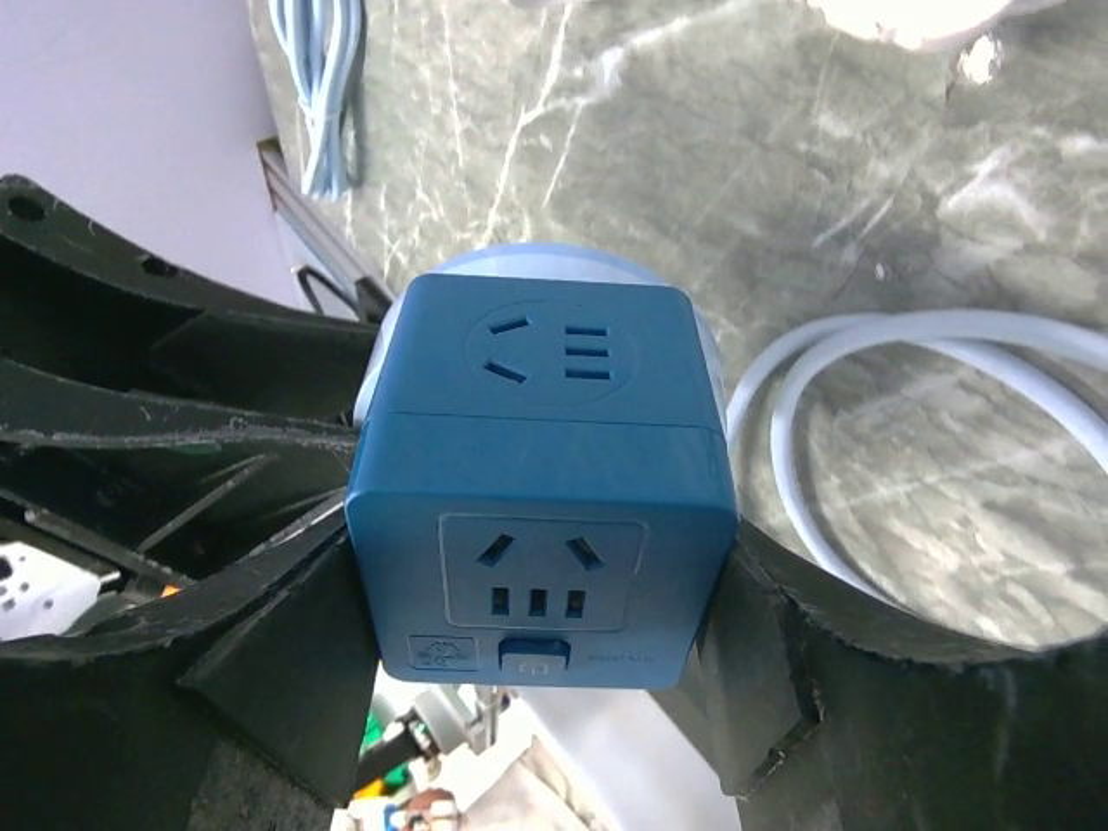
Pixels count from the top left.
The round blue socket hub — how wide is it in reality? 0.057 meters
The round blue socket hub is how far from the camera? 0.100 meters
